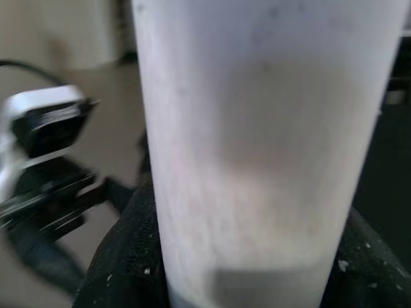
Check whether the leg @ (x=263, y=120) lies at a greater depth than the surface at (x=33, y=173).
no

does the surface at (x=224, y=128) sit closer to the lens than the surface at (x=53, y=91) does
yes

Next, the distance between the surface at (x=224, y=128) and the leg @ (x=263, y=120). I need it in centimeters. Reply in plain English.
Somewhere around 0.7 centimetres.

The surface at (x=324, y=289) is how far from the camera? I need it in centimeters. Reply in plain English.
The depth is 6.3 centimetres.

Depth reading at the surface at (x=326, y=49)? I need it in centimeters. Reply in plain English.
That's 4.6 centimetres.

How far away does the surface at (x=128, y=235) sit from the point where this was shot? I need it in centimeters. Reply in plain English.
6.4 centimetres or so.

